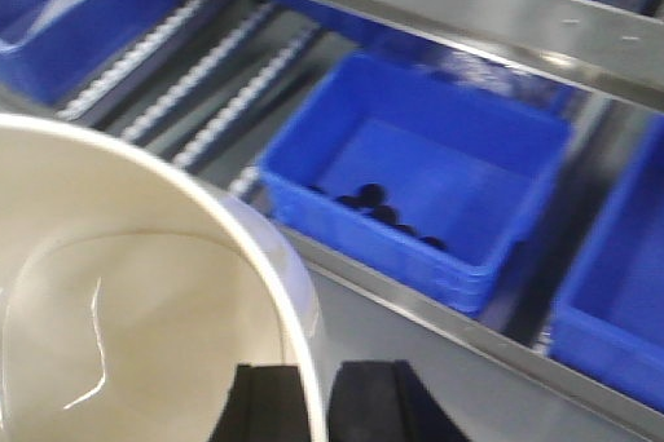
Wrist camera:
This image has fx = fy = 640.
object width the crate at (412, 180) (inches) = 16.9
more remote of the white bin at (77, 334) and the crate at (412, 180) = crate
